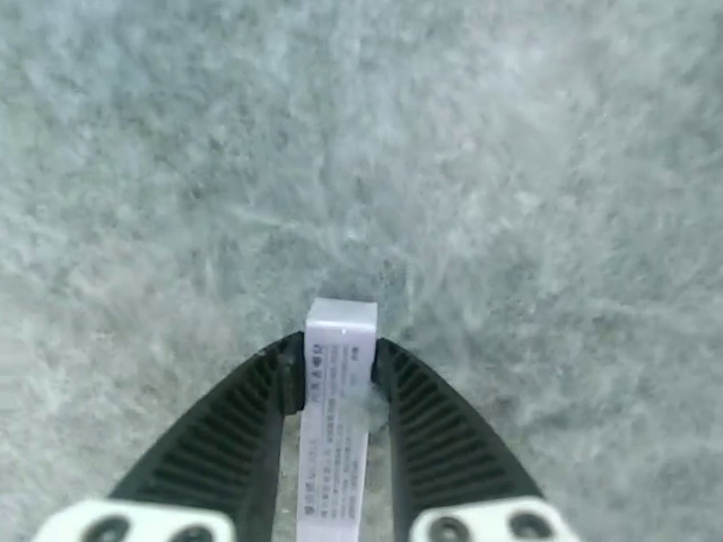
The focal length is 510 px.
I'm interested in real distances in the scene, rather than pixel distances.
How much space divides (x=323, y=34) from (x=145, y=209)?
0.060m

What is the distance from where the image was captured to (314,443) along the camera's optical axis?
12.5 centimetres

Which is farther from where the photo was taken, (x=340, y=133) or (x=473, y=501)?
(x=340, y=133)

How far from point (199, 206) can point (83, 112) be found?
3.4 centimetres

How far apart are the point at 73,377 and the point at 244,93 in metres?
0.088

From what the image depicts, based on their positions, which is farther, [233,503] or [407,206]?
[407,206]

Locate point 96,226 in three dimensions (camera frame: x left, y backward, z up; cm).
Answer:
(6.9, -12.8, 1.1)

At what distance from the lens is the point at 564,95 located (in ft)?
0.389

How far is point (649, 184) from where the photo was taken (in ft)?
0.403

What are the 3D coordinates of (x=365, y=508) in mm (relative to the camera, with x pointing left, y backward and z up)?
(2, -144, -67)

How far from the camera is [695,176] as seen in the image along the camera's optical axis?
0.122 metres

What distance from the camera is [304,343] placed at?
120 millimetres

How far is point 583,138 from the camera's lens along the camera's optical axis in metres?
0.121

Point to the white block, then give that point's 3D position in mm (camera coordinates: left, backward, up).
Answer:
(336, 390), at (9, -120, -28)

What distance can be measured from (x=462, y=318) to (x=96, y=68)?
0.107m

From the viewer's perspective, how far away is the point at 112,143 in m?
0.123

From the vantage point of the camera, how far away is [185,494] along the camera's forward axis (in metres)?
0.081
